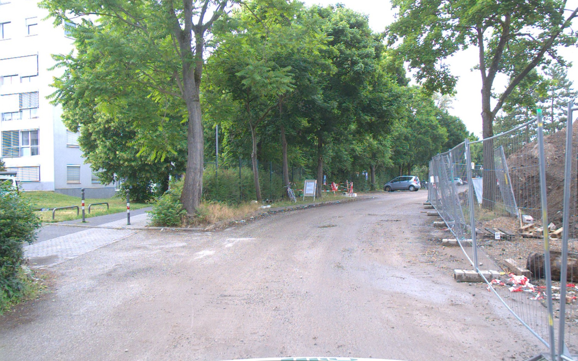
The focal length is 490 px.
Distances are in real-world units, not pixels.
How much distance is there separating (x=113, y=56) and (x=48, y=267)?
6.87 meters

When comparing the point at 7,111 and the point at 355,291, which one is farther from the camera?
the point at 7,111

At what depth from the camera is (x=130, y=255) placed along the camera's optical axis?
963 cm

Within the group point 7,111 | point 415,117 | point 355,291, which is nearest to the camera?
point 355,291

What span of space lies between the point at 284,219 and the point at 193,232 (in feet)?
14.2

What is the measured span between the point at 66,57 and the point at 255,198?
10.6 m

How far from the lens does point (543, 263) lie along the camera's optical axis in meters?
7.15

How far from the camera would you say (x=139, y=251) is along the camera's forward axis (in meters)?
10.2

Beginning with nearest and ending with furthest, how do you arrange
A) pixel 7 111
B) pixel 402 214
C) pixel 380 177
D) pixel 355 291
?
pixel 355 291
pixel 402 214
pixel 7 111
pixel 380 177

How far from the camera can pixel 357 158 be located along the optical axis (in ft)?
147

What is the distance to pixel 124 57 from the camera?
44.9ft

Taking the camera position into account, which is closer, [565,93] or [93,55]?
[93,55]

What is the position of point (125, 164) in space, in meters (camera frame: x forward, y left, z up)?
(27.87, 9.66, 0.71)

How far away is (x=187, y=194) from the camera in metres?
14.4

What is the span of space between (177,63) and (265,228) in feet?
17.6

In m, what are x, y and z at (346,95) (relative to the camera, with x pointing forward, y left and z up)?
(25.92, -2.83, 4.17)

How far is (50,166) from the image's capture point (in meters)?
41.6

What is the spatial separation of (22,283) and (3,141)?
4403 centimetres

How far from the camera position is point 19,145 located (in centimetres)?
4258

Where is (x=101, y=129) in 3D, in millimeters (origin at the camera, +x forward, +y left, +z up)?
(28224, 11169, 2667)

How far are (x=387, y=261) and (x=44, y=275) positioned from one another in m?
5.80

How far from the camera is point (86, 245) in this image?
1117 cm
